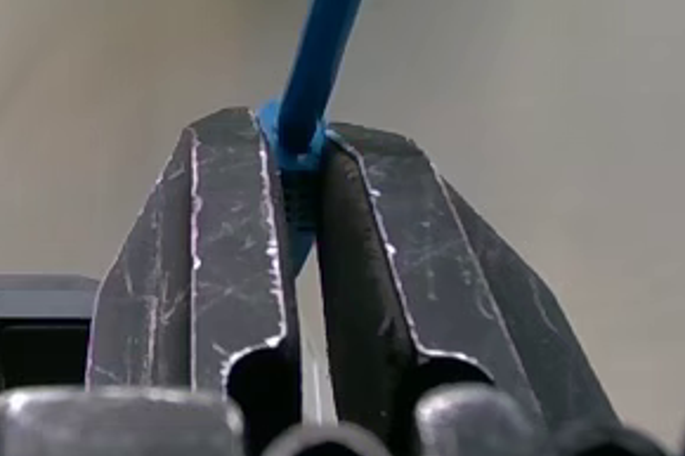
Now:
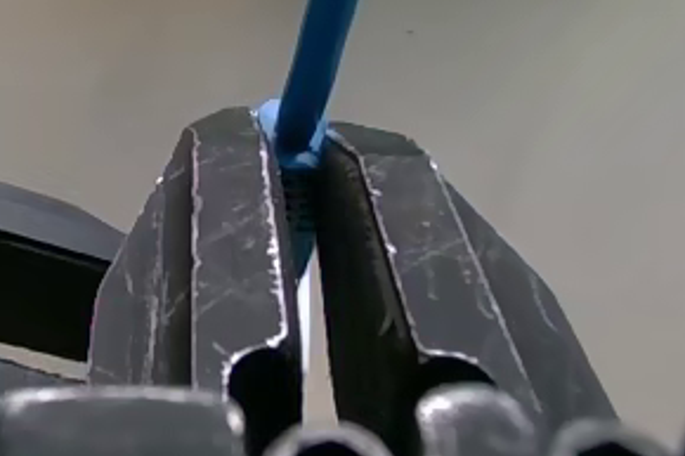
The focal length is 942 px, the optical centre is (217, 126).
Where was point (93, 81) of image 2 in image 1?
[112, 156]
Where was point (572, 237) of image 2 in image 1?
[575, 155]
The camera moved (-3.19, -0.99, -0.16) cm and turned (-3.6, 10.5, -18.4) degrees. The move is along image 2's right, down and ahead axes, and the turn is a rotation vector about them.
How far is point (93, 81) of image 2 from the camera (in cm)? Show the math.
Same point in image 1: (112, 156)
Lens distortion: small
With the camera's turn undone = (112, 156) rotated by (3.6, -10.5, 18.4) degrees = (-60, 33)
Disparity in x = -60 - 93 = -153 px
Pixels from centre = -60 - 217 = -277 px
Depth = (focal length * move right - pixels from centre * move ahead) / disparity = (942 * (-3.19) - (-277) * (-0.16)) / (-153) = (-3004.98 - 44.32) / (-153) = -3049.3 / (-153) = 19.9 cm
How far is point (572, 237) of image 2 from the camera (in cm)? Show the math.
Same point in image 1: (575, 155)
Lens distortion: small
With the camera's turn undone = (575, 155) rotated by (3.6, -10.5, 18.4) degrees = (374, 176)
Disparity in x = 374 - 572 = -198 px
Pixels from centre = 374 - 217 = 157 px
Depth = (focal length * move right - pixels from centre * move ahead) / disparity = (942 * (-3.19) - 157 * (-0.16)) / (-198) = (-3004.98 - (-25.12)) / (-198) = -2979.86 / (-198) = 15.0 cm
